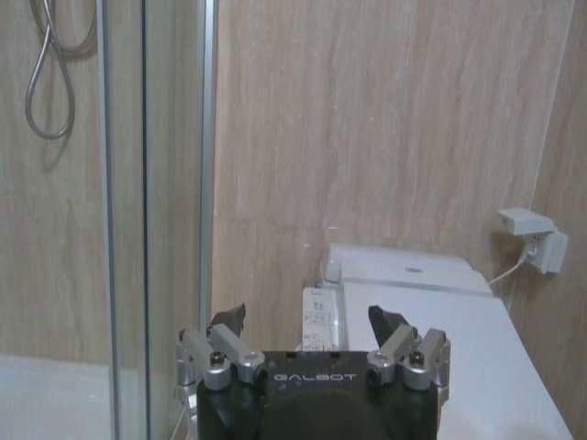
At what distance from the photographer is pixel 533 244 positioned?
35.62 inches

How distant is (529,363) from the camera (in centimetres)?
60.0

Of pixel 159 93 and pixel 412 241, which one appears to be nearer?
pixel 159 93

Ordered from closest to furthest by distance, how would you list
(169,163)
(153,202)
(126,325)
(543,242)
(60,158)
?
1. (126,325)
2. (153,202)
3. (169,163)
4. (543,242)
5. (60,158)

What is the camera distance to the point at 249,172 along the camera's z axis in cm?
97.5

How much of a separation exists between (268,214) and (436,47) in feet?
2.158

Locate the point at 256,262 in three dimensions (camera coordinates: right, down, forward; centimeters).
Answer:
(-14.0, 9.6, 101.6)

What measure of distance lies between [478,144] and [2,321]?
5.438 ft

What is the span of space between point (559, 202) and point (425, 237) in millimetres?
386

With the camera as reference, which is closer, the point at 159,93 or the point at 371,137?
the point at 159,93

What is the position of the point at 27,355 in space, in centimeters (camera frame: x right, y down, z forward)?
(-93.9, 34.0, 103.5)

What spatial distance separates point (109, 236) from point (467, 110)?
1.020 meters

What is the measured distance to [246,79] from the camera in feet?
3.089

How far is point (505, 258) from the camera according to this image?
101.9 centimetres

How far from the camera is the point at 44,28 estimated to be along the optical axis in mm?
900

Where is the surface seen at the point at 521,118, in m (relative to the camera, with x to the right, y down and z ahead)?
(0.720, -0.256, 0.953)

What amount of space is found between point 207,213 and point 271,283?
0.276 metres

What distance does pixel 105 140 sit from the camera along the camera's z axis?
0.509 meters

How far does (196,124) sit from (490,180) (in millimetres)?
957

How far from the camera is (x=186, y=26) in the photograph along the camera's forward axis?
2.656 ft

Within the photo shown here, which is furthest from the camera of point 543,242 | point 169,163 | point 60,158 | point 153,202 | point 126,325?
point 60,158

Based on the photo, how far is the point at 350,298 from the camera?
68.4 cm

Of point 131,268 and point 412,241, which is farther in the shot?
point 412,241
